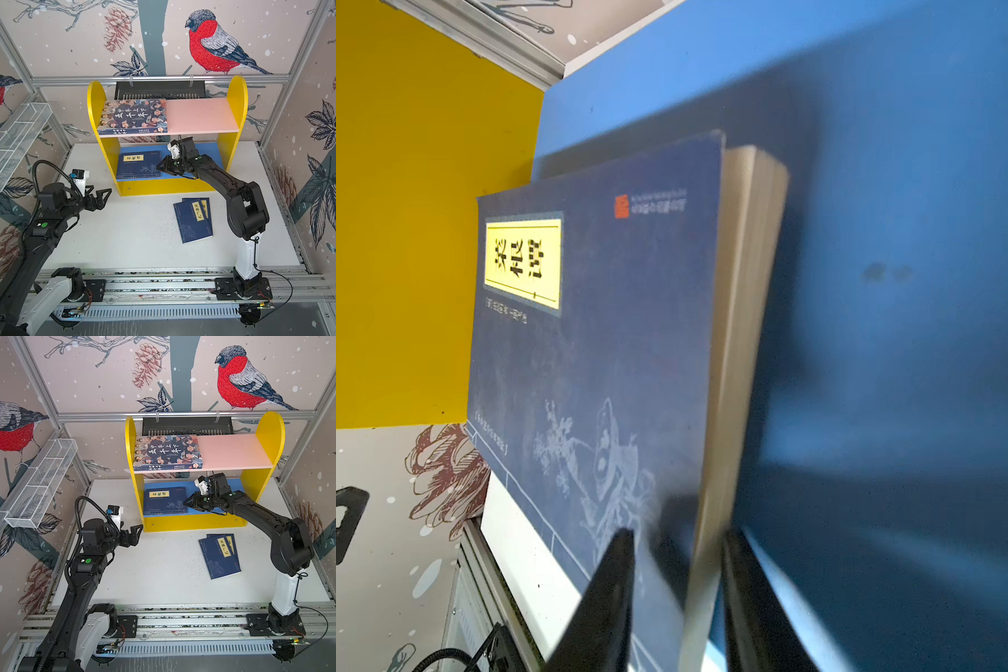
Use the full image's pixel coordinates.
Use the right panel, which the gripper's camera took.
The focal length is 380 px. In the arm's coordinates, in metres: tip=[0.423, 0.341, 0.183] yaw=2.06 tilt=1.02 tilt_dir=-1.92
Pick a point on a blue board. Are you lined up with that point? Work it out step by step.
Blue board: pixel (957, 291)
Spot straight below the gripper: (673, 546)
Error right in the image: about 0.061 m
Error up in the image: about 0.051 m
Image right, in the arm's axes = (cos(yaw), sin(yaw)) = (cos(2.06), sin(2.06)) = (-0.470, 0.883)
Image up, in the arm's axes = (-sin(yaw), cos(yaw)) = (-0.883, -0.470)
Move = error right * image right + error up * image up = 0.061 * (-0.470, 0.883) + 0.051 * (-0.883, -0.470) = (-0.074, 0.030) m
Goal = tip + move = (0.423, 0.341) + (-0.074, 0.030) = (0.349, 0.371) m
Distance to move = sqrt((-0.074)^2 + 0.030^2) = 0.080 m
Lined up (within 0.02 m)? 0.080 >= 0.02, so no
